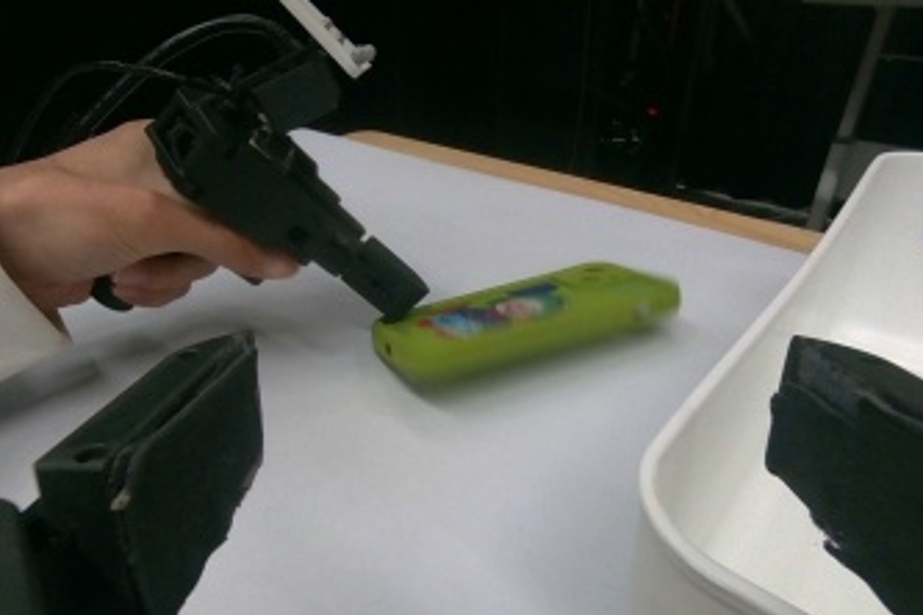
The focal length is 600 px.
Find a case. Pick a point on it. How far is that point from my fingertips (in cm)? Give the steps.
Where the fingertips would meet: at (501, 366), depth ≈ 11.2 cm
Case: at (533, 322), depth ≈ 28.7 cm
Ahead = object depth - fingertip depth = 28.7 - 11.2 = 17.5 cm
Right of the fingertips ≈ 2.9 cm
Down from the fingertips ≈ -1.0 cm
Straight-line distance = √(ahead² + right² + down²) = √(17.5² + 2.9² + (-1.0)²) = 17.8 cm
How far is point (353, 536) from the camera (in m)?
0.21
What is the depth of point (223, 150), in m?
0.23
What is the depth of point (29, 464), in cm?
24.8
